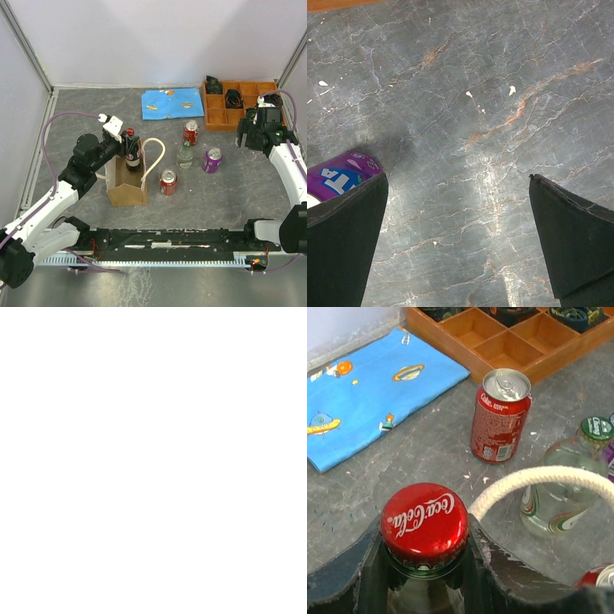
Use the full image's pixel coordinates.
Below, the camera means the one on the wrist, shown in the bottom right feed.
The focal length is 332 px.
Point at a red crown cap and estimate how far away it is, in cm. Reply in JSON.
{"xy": [425, 522], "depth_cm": 10.0}
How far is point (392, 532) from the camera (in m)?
0.102
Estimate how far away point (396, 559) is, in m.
0.094
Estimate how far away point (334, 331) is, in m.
0.551
